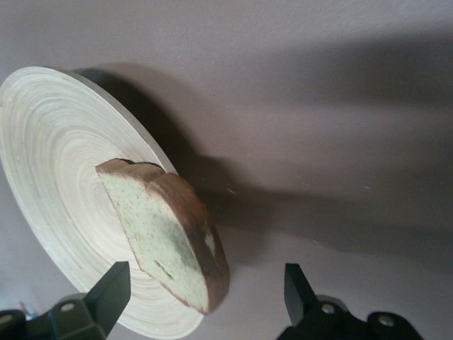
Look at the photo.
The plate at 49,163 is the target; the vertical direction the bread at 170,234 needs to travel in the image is up.
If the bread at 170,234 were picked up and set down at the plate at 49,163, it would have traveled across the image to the left.
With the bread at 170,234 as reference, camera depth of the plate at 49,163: farther.
